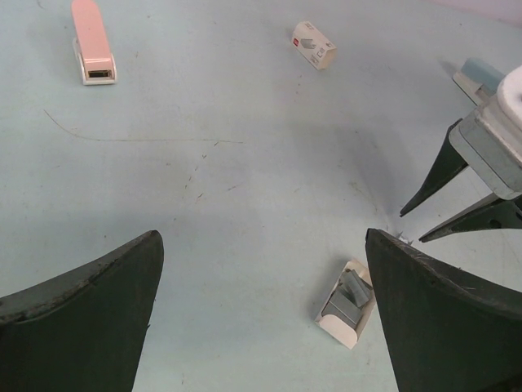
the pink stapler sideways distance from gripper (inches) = 5.6 left
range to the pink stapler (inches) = 11.3
